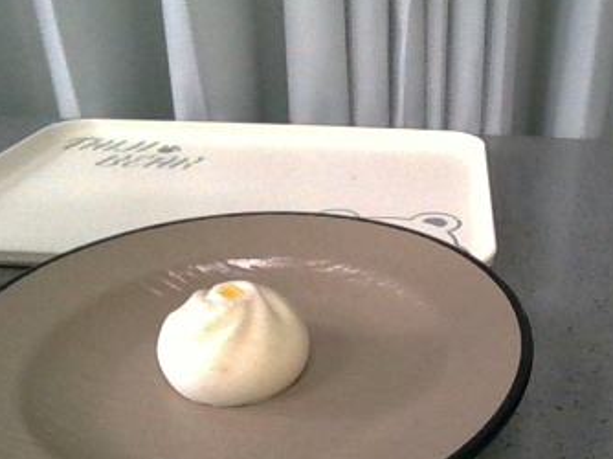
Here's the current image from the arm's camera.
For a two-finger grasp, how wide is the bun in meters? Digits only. 0.059
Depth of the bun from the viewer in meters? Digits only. 0.269
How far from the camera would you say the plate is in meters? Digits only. 0.287
